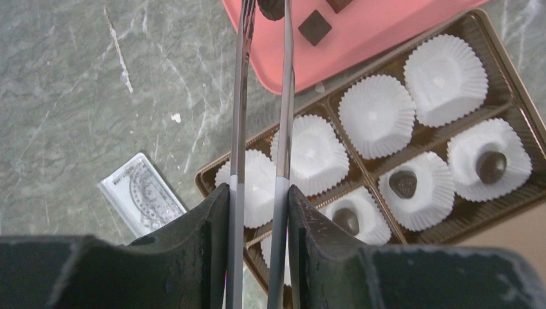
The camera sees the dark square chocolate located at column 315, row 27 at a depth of 294 millimeters.
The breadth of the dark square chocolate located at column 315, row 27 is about 27 millimeters.
